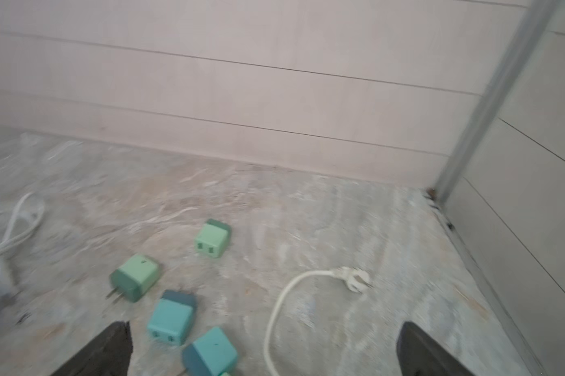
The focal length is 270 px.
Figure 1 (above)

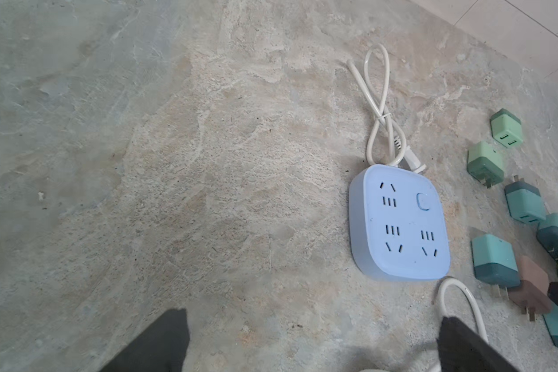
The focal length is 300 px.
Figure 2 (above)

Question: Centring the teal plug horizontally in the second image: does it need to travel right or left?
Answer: Left.

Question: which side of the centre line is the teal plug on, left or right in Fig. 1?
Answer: Left.

